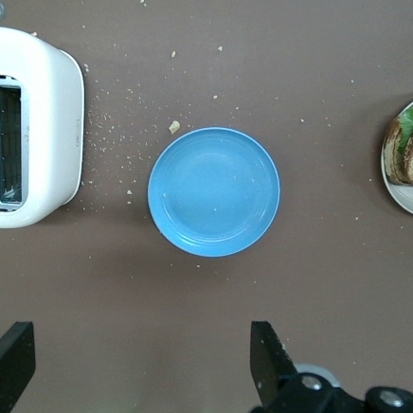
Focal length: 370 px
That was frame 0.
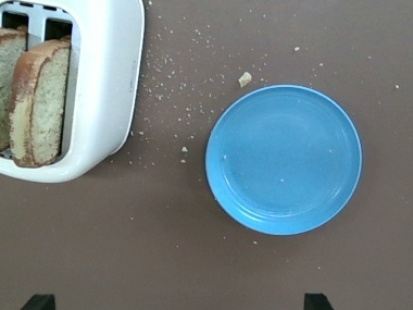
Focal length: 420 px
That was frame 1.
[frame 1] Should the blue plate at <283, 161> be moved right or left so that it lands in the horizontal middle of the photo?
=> Left
